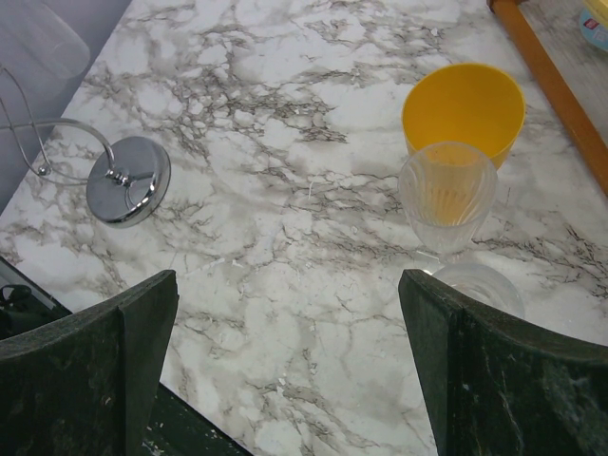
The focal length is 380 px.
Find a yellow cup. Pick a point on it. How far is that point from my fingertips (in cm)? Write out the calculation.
Where the fingertips would meet: at (288, 275), depth: about 14.9 cm
Yellow cup: at (469, 104), depth: about 28.9 cm
Forward = object depth - fingertip depth = 28.9 - 14.9 = 14.0 cm
Right of the fingertips: about 13.5 cm
Down from the fingertips: about -11.6 cm
Total distance = sqrt(forward^2 + right^2 + down^2) = sqrt(14.0^2 + 13.5^2 + (-11.6)^2) = 22.6 cm
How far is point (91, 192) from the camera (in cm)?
57.4
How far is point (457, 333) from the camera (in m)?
0.095
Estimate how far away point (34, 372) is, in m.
0.069
